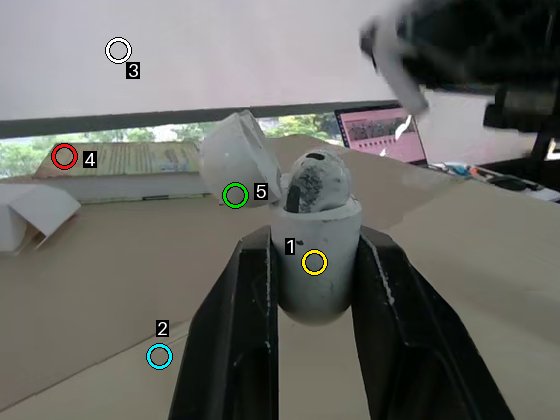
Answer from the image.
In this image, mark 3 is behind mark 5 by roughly fifty-eight centimetres.
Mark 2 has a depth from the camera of twenty-two centimetres.
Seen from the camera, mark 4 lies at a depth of forty-five centimetres.
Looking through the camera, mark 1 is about eight centimetres away.
